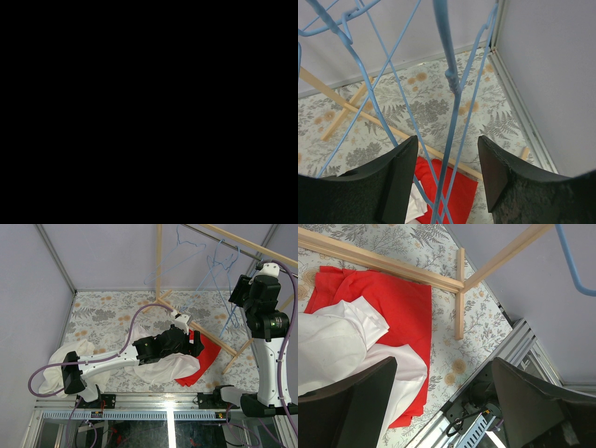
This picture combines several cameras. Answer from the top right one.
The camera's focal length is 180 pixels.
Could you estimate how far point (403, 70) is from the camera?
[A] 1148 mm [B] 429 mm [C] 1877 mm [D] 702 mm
[D] 702 mm
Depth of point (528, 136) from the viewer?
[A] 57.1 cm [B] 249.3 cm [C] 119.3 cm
[A] 57.1 cm
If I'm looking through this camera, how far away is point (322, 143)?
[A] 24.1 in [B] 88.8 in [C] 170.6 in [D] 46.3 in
[A] 24.1 in
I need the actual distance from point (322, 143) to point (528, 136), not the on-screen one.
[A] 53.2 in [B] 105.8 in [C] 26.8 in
[C] 26.8 in
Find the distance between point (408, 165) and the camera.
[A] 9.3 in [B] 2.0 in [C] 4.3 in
[C] 4.3 in
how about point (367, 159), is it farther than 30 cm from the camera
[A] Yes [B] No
[A] Yes
